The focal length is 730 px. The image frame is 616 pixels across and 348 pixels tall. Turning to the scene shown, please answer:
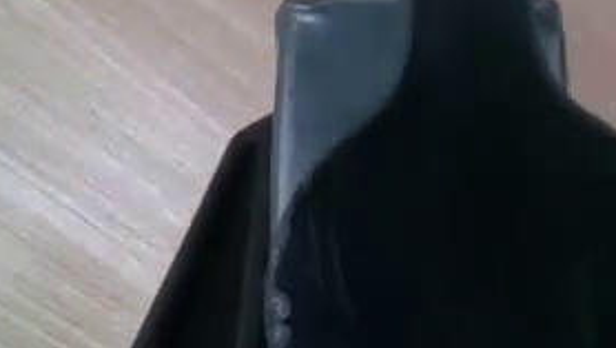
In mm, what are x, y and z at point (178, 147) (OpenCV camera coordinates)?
(-63, -13, 362)

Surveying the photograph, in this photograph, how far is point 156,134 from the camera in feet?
1.18

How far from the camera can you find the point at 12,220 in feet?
1.07

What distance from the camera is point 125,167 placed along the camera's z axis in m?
0.35

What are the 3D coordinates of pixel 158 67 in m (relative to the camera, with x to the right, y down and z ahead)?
(-0.074, -0.053, 0.367)

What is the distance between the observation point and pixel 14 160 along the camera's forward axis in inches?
13.07

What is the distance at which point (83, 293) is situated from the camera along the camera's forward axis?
333 mm

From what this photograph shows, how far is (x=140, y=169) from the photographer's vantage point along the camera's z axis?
0.35 metres

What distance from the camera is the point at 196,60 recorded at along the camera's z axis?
37.5 centimetres

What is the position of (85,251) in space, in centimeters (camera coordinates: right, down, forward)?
(-10.1, 3.5, 33.7)

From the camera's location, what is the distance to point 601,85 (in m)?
0.48

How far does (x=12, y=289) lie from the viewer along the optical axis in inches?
12.68
